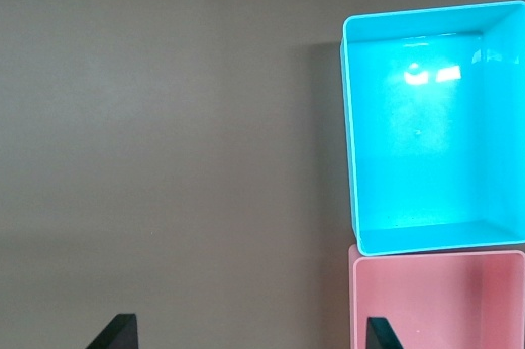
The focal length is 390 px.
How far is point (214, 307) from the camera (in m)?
0.650
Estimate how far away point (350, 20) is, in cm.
50.6
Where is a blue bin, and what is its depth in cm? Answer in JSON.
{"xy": [436, 79], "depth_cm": 60.3}
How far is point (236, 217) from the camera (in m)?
0.633
